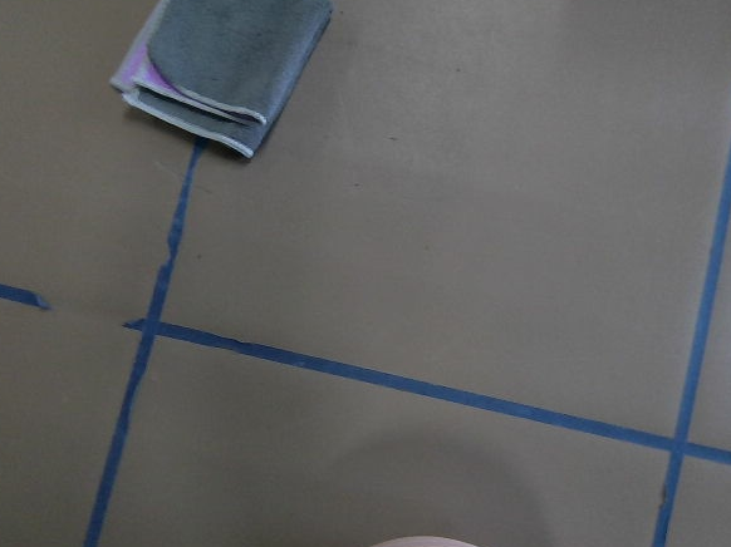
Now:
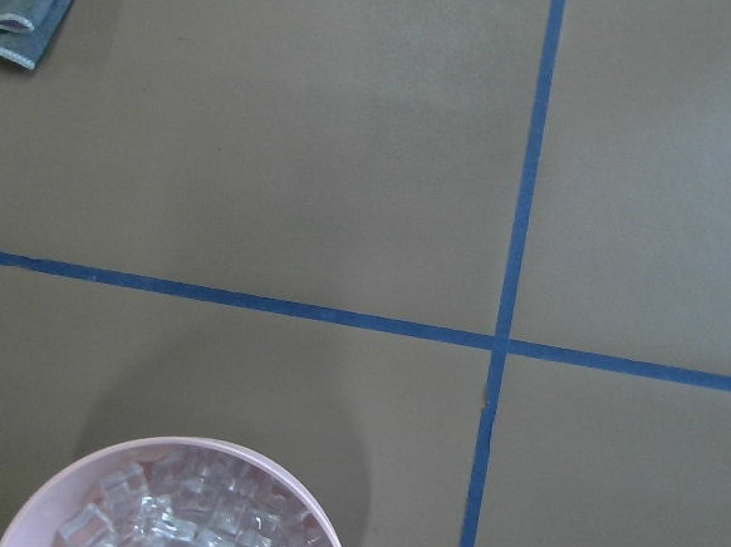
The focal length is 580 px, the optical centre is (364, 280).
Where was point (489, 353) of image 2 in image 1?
[668, 453]
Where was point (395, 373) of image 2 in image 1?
[582, 469]
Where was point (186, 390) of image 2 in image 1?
[387, 477]
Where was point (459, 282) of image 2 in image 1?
[643, 387]
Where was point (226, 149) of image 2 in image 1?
[433, 248]
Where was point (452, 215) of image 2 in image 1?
[639, 324]
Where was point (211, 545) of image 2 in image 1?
out of view
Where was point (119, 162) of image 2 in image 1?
[330, 253]
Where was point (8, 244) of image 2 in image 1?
[218, 325]
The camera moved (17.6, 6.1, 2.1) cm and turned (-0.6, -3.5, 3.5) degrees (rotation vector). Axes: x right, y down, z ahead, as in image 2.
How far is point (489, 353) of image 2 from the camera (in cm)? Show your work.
Same point in image 1: (668, 453)
Lens distortion: small
Without the rotation = (668, 453) rotated by (0.6, 3.5, -3.5) degrees = (724, 432)
Parallax in x = 724 - 489 = 235 px
Pixels from centre = 724 - 364 = 360 px
Depth = (focal length * move right - pixels from centre * move ahead) / parallax = (580 * 17.6 - 360 * 2.1) / 235 = (10208 - 756) / 235 = 9452 / 235 = 40.2 cm
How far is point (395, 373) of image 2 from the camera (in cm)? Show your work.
Same point in image 1: (582, 469)
Lens distortion: small
Without the rotation = (582, 469) rotated by (0.6, 3.5, -3.5) degrees = (634, 452)
Parallax in x = 634 - 395 = 239 px
Pixels from centre = 634 - 364 = 270 px
Depth = (focal length * move right - pixels from centre * move ahead) / parallax = (580 * 17.6 - 270 * 2.1) / 239 = (10208 - 567) / 239 = 9641 / 239 = 40.3 cm
